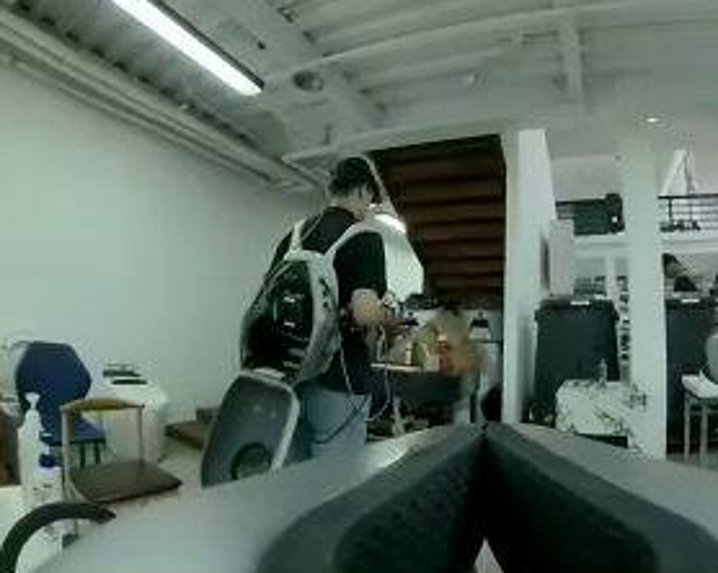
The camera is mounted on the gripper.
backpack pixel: (331, 313)
